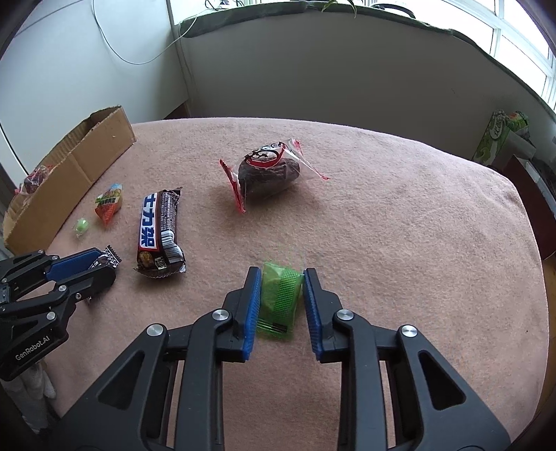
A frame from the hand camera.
closer one? point (301,193) / the translucent green packet located at (280,299)
Options: the translucent green packet located at (280,299) | point (301,193)
the translucent green packet located at (280,299)
I wonder if point (271,310) is further away from the camera than point (189,337).
Options: Yes | No
Yes
Looking at this photo, what's the depth of point (222,320)?
Options: 77 mm | 112 mm
77 mm
Work out which of point (376,80) and point (124,163) is closer to the camera.
Options: point (124,163) | point (376,80)
point (124,163)
I want to know how far point (189,337) is from the translucent green packet located at (280,299).
Options: 60 mm | 95 mm
60 mm
What's the camera's distance to point (453,131)?
Options: 1154 mm | 502 mm | 331 mm | 761 mm
502 mm
